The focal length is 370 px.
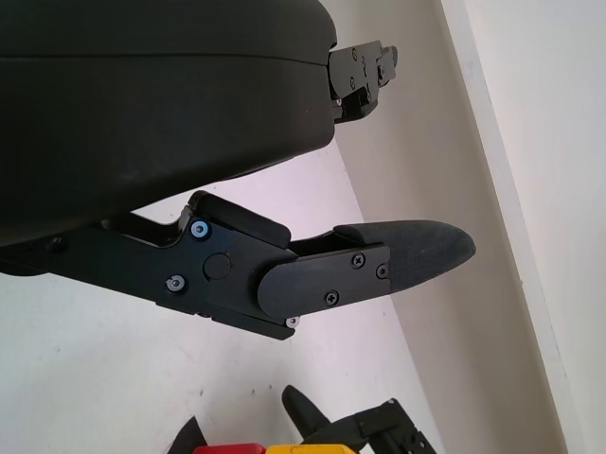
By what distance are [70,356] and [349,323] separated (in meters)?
0.273

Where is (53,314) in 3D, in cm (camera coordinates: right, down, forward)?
(-10.8, 3.9, 15.9)

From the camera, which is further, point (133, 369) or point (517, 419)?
point (517, 419)

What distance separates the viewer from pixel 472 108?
347mm

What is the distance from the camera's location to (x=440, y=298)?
0.466 m

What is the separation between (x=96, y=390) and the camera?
165 millimetres

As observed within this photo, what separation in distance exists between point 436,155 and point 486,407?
13.39 inches

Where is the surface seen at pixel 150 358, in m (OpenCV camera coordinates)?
(-0.078, 0.070, 0.190)

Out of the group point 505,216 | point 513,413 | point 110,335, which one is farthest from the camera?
point 513,413

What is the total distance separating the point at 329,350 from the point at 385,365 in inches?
4.95

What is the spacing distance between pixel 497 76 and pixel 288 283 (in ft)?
1.303

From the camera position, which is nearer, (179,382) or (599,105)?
(179,382)

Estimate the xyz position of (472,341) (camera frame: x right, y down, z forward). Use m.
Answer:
(0.213, 0.149, 0.463)

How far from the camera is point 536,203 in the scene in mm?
411

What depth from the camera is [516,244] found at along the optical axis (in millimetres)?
365

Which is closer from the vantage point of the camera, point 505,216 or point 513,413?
point 505,216

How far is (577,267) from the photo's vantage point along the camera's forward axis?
1.399 feet

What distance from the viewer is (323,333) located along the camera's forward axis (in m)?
0.338

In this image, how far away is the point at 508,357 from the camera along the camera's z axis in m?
0.444

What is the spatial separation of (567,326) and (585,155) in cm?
20.7

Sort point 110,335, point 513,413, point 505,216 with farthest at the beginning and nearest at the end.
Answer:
point 513,413, point 505,216, point 110,335

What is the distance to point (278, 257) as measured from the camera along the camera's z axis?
82 mm

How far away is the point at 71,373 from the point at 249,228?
0.134 meters
